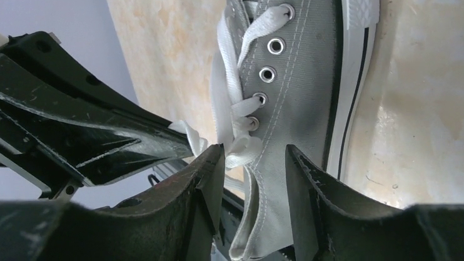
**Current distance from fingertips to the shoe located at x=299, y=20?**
Roughly 2.8 in

